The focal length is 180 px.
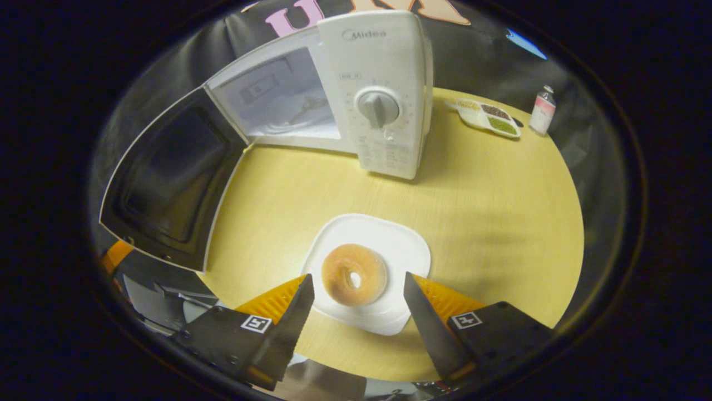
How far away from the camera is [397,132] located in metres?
0.17

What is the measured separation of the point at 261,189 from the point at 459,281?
36.6 centimetres

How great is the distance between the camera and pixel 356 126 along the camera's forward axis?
18.4 centimetres

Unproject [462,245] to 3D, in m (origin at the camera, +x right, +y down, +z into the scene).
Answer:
(0.129, 0.056, 0.180)

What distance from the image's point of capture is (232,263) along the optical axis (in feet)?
0.80

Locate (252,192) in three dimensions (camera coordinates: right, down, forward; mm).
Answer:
(-208, -28, 316)

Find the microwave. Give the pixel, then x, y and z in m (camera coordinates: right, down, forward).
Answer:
(384, 94), at (0.026, -0.112, 0.130)

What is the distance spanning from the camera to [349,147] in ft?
0.92

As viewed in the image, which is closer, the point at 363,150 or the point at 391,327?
the point at 391,327

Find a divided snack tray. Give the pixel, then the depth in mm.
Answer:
(489, 116), 269 mm

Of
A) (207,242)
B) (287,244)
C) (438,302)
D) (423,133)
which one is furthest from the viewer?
(207,242)

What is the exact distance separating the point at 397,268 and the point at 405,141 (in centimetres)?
16.0

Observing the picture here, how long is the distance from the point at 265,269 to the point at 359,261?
15.6 cm

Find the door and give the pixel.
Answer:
(172,178)

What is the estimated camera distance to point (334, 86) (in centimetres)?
16.7

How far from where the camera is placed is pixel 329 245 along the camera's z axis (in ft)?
0.71

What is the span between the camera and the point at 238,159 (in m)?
0.38

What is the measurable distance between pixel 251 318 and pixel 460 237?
223 millimetres

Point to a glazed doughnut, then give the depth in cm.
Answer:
[354,274], 18.0 cm

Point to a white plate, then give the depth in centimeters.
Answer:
[389,236], 20.5 centimeters

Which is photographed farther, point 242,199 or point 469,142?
point 242,199

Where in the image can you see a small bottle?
(542, 109)

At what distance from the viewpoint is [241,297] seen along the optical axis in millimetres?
206
